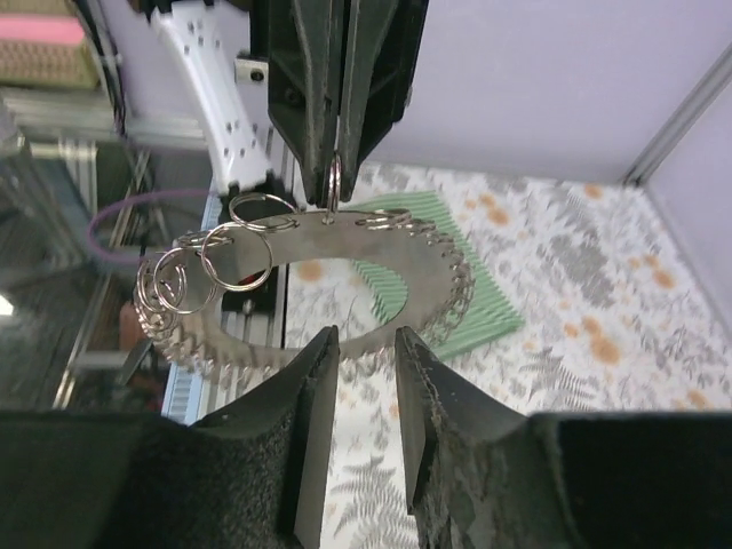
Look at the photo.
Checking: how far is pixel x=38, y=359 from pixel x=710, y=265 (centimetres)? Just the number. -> 106.3
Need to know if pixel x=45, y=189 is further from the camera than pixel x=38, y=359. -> yes
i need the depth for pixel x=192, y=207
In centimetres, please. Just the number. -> 69.6
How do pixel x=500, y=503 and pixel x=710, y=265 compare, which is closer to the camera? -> pixel x=500, y=503
